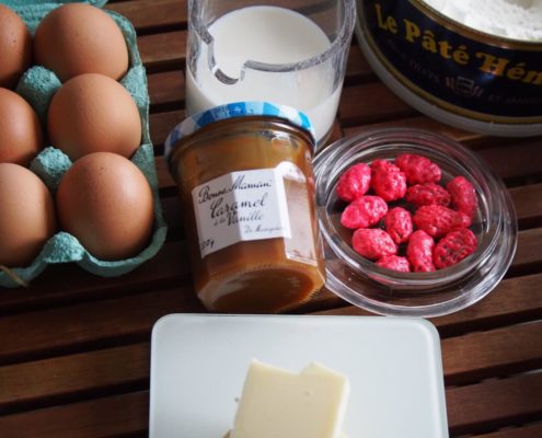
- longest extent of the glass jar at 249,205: 9.3 cm
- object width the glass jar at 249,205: 5.8 cm
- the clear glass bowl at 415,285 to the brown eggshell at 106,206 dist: 15.2 cm
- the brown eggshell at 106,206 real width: 4.3 cm
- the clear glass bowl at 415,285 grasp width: 10.5 cm
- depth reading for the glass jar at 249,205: 52.9 cm
